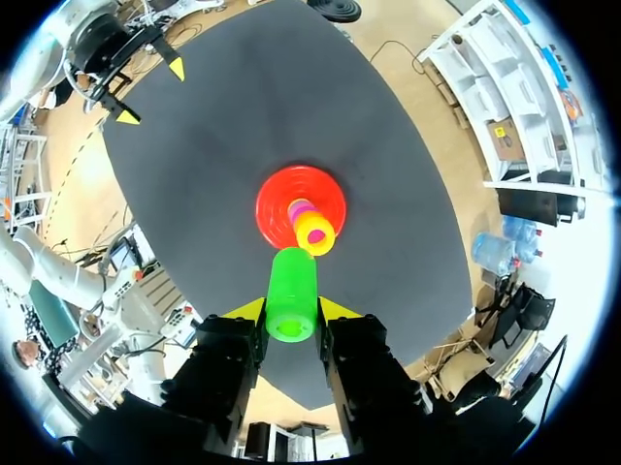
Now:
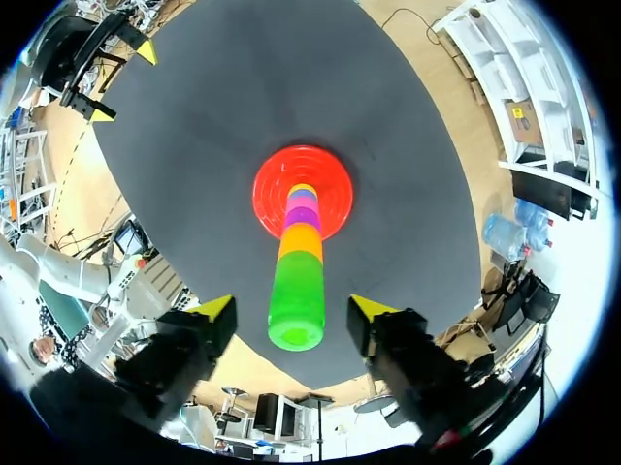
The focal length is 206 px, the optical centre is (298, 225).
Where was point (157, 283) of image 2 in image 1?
[153, 297]
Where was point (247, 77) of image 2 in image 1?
[254, 103]
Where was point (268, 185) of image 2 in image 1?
[269, 202]
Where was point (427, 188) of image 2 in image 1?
[412, 204]
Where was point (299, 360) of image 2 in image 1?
[294, 378]
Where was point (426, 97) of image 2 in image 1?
[409, 122]
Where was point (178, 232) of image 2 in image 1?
[179, 244]
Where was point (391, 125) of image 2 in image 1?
[378, 148]
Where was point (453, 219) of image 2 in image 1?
[439, 232]
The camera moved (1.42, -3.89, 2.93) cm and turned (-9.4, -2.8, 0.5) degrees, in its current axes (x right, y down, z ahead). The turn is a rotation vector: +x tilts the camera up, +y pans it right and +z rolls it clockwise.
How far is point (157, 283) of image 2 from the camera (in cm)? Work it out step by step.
In image 1: (153, 297)
Lens distortion: too large to triangulate
Depth: about 54.9 cm
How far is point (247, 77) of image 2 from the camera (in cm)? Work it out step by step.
In image 1: (254, 103)
Lens distortion: too large to triangulate
Depth: about 28.6 cm
